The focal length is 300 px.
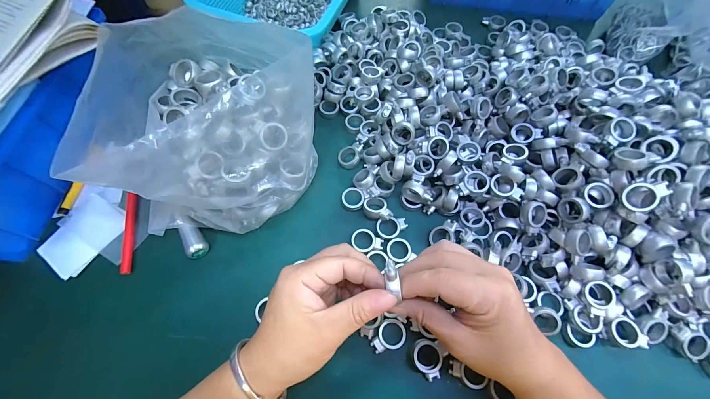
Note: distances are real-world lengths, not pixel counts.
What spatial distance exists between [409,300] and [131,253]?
0.939 feet

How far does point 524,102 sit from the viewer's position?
13.89 inches

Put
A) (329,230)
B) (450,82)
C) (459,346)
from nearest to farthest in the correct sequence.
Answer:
(459,346) → (329,230) → (450,82)

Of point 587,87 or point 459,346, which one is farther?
point 587,87

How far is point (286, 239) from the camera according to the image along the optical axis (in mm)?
325

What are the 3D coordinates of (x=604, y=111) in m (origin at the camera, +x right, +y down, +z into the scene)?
(0.261, -0.093, 0.317)

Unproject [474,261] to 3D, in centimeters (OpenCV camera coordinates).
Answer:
(8.7, 4.5, 22.1)

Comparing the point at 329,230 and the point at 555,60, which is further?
the point at 555,60

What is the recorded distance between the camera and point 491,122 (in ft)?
1.163

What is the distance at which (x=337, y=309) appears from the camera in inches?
8.11

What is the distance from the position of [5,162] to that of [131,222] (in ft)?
0.355

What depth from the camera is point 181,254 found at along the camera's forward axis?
30.6cm

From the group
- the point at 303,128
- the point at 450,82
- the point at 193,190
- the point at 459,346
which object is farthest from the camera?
the point at 450,82

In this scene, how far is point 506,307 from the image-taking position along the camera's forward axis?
0.630ft

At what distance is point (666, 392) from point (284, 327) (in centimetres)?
34.1

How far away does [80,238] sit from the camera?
312mm

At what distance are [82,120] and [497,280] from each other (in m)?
0.324

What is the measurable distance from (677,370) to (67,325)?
1.893ft

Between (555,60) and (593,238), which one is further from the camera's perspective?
(555,60)

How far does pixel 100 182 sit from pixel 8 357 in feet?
0.677

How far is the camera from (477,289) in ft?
0.642

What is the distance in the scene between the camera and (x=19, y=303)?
298mm

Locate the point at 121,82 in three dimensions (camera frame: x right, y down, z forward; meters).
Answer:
(-0.196, -0.098, 0.252)
